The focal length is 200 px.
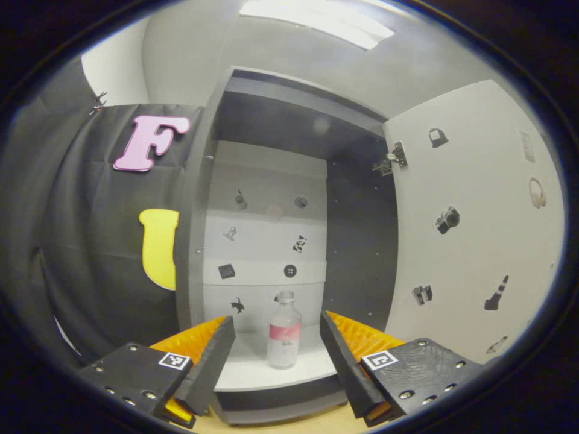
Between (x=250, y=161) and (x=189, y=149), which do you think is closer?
(x=250, y=161)

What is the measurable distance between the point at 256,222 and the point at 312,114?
0.35 metres

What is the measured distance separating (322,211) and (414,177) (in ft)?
1.13

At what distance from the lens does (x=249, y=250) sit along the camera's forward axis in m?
0.50

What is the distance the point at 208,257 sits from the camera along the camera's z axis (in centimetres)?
45.6

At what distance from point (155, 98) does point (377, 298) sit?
10.199 ft

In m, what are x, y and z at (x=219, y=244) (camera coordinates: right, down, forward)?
(-0.183, 0.082, 0.474)

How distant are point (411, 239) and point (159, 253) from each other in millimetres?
720

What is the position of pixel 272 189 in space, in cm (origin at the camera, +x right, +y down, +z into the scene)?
(-5.0, -9.3, 56.6)

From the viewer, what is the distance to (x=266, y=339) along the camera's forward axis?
423 millimetres

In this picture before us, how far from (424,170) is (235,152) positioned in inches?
19.87

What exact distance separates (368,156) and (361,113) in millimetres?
130

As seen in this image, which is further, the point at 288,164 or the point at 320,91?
the point at 288,164

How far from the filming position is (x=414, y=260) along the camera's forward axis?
0.30 meters

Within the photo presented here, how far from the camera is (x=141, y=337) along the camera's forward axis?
415 mm

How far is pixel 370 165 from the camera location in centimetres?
44.4

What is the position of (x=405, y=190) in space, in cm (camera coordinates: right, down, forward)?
(23.7, -6.0, 33.8)

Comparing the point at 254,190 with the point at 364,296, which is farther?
the point at 254,190

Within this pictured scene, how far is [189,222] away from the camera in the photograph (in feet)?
0.61

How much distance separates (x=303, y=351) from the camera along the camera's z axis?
364 millimetres

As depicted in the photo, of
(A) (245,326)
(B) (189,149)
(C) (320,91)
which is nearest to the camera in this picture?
(C) (320,91)

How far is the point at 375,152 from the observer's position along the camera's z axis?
1.391 ft

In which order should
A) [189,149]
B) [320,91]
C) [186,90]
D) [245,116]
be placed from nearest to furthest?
1. [320,91]
2. [245,116]
3. [189,149]
4. [186,90]
